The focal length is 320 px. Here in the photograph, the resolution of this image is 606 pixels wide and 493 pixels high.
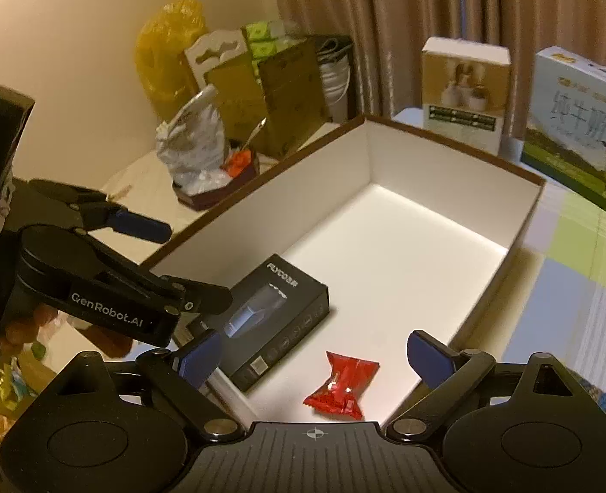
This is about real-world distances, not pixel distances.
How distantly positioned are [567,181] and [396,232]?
1.063 feet

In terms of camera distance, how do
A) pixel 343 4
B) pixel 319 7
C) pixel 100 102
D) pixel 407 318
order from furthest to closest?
pixel 319 7, pixel 343 4, pixel 100 102, pixel 407 318

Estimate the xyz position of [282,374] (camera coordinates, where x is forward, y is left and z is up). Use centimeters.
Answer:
(30.0, 2.1, -12.6)

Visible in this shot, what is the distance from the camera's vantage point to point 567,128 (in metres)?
0.340

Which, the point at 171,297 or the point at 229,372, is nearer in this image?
the point at 171,297

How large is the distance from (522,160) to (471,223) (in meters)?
0.219

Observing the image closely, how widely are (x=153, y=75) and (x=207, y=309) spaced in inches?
55.32

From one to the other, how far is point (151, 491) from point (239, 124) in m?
1.206

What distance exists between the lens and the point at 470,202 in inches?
13.85

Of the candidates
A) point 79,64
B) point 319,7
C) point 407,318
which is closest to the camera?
point 407,318

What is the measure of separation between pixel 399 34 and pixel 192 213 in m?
1.197

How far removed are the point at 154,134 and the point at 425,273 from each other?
5.012ft

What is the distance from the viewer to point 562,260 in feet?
1.025

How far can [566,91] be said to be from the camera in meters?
0.308

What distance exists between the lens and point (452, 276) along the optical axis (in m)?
0.336

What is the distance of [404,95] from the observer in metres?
1.425

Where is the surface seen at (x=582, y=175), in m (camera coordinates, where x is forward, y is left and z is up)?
(0.355, -0.438, 0.117)

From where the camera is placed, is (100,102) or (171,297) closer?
(171,297)

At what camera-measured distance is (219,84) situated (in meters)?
1.025

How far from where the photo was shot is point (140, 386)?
7.7 centimetres

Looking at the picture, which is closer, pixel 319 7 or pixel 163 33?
pixel 163 33

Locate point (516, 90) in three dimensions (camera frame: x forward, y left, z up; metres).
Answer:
(1.005, -0.876, 0.659)

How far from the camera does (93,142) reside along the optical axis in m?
1.208
